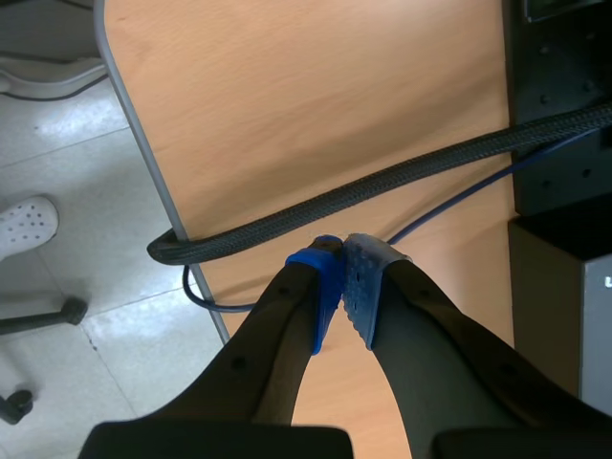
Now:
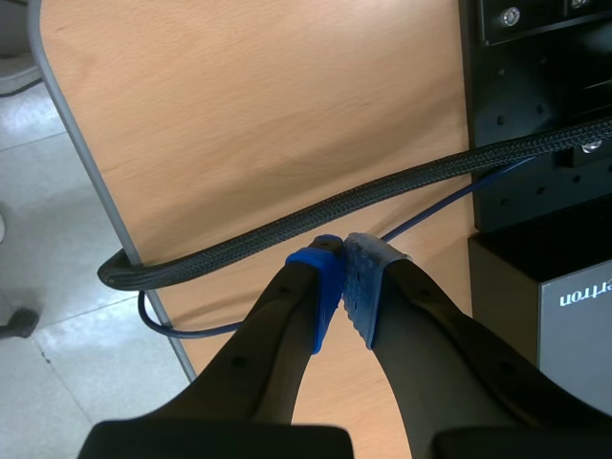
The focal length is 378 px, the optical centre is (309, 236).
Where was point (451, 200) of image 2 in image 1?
[490, 181]
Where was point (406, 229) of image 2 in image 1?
[442, 212]
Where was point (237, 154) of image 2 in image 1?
[279, 134]
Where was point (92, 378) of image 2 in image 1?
[134, 366]
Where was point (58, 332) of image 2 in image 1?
[104, 321]
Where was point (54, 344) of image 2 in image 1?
[100, 332]
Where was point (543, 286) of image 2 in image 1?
[587, 265]
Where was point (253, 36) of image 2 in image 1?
[296, 20]
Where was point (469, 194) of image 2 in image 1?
[509, 175]
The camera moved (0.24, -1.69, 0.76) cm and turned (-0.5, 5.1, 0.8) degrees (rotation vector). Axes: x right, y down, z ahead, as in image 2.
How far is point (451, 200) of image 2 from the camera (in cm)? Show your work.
Match in image 1: (490, 181)
Lens distortion: small
Corrected for the turn = (490, 181) rotated by (0.5, -5.1, -0.8) degrees = (450, 178)
Disparity in y = 178 - 200 = -22 px
Pixels from centre = 178 - 236 = -58 px
Depth = (focal length × move down - pixels from centre × move ahead) / disparity = (378 × (-1.69) - (-58) × 0.76) / (-22) = (-638.82 - (-44.08)) / (-22) = -594.74 / (-22) = 27.0 cm
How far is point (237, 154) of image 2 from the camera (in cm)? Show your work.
Match in image 1: (279, 134)
Lens distortion: small
Corrected for the turn = (279, 134) rotated by (0.5, -5.1, -0.8) degrees = (243, 130)
Disparity in y = 130 - 154 = -24 px
Pixels from centre = 130 - 236 = -106 px
Depth = (focal length × move down - pixels from centre × move ahead) / disparity = (378 × (-1.69) - (-106) × 0.76) / (-24) = (-638.82 - (-80.56)) / (-24) = -558.26 / (-24) = 23.3 cm
